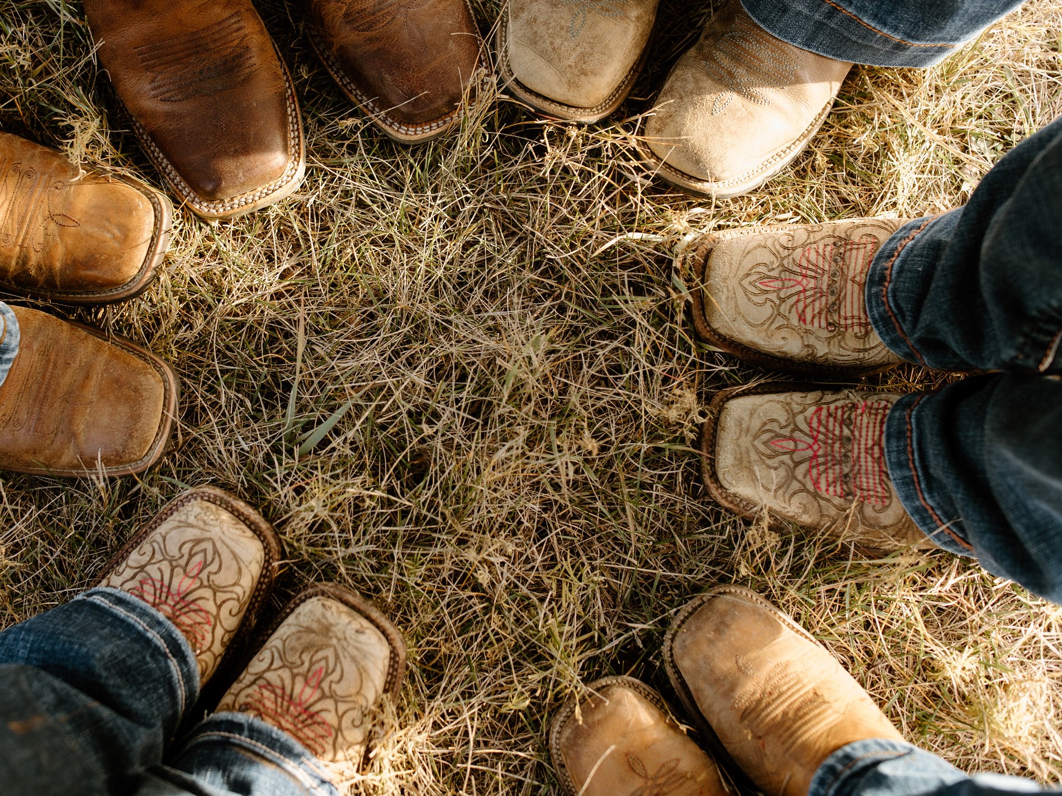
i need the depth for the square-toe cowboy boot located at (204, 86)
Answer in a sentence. The z-distance from the camera to the square-toe cowboy boot located at (204, 86) is 57.2 centimetres.
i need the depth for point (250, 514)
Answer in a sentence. The z-distance from the camera to point (250, 514) is 58.2 centimetres.
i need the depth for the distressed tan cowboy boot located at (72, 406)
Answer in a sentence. The z-distance from the camera to the distressed tan cowboy boot located at (72, 406) is 56.1 centimetres.
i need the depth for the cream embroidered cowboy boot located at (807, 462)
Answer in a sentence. The z-distance from the camera to the cream embroidered cowboy boot located at (807, 462) is 55.4 centimetres.
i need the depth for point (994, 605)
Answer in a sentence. The z-distance from the camera to point (994, 605) is 60.2 centimetres.
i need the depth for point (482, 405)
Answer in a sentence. The z-distance from the camera to point (482, 405) is 60.5 centimetres.
